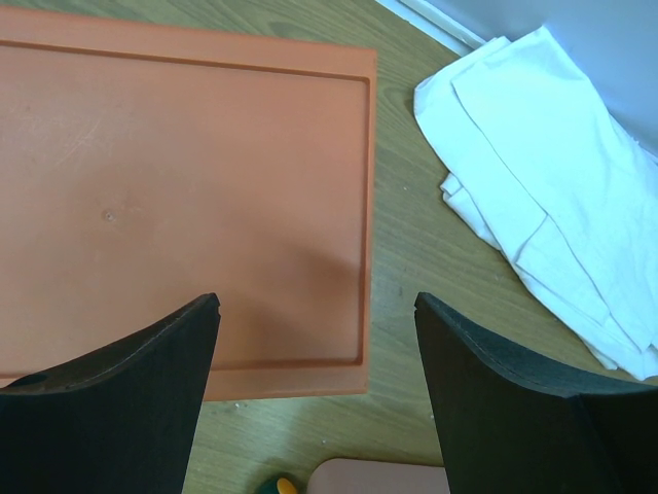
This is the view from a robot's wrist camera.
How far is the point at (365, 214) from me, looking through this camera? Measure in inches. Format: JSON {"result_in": 7.4}
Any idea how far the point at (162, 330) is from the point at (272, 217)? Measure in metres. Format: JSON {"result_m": 0.086}
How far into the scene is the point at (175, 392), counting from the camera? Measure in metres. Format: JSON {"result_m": 0.107}
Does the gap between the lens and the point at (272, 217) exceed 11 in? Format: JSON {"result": false}
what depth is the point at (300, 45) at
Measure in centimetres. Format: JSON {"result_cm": 17.8}
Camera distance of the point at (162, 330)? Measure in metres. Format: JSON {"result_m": 0.106}
